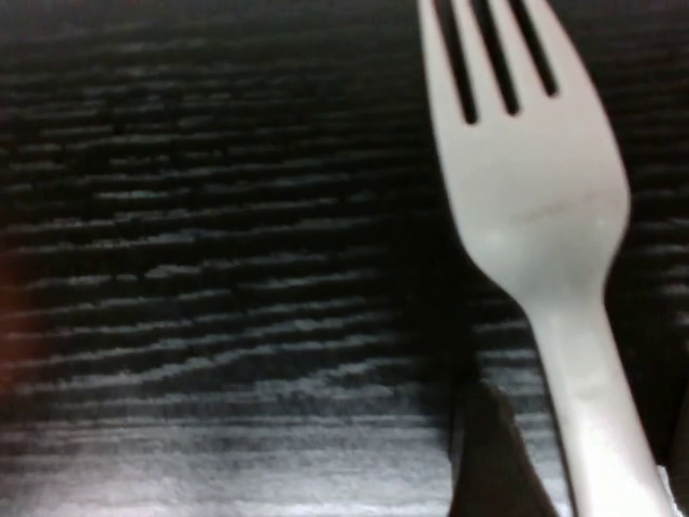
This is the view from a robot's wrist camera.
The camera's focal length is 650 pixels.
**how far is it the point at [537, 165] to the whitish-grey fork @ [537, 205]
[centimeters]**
0.7 centimeters.

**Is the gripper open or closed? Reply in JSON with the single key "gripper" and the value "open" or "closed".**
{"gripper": "open"}

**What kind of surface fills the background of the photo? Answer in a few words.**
black wood-grain surface

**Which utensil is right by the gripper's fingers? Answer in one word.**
fork

